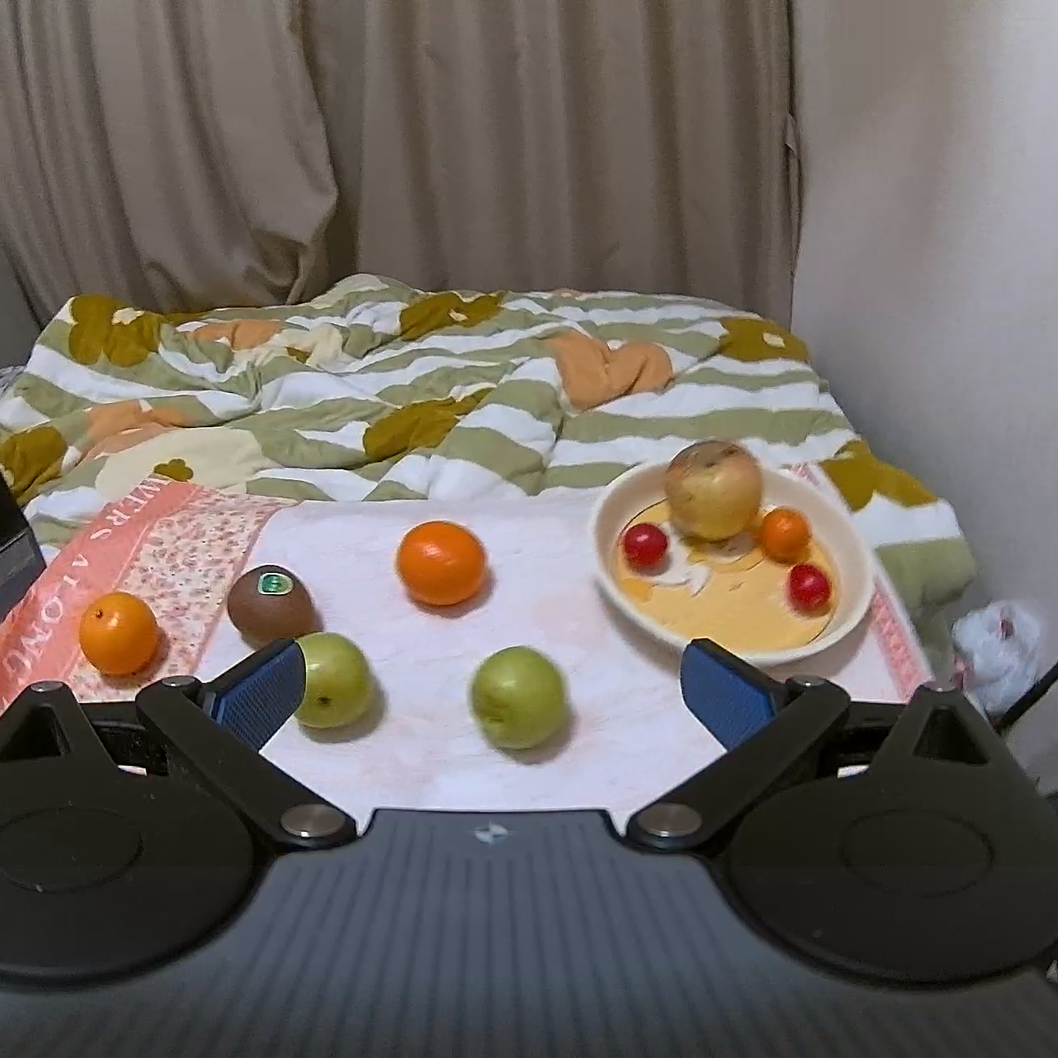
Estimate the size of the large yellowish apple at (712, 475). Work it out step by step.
Actual span ≈ 7.1 cm
Edges: (708, 440), (720, 542)
Apparent span = √((720 - 708)² + (542 - 440)²) = 103 px
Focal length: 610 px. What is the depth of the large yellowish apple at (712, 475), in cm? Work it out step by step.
Distance = focal length · actual span / apparent span = 610 · 7.1 / 103 = 42.0 cm
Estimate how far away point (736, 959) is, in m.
0.04
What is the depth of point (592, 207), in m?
1.34
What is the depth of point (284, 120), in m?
1.11
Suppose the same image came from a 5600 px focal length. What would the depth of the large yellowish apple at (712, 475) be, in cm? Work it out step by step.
Distance = focal length · actual span / apparent span = 5600 · 7.1 / 103 = 386.0 cm
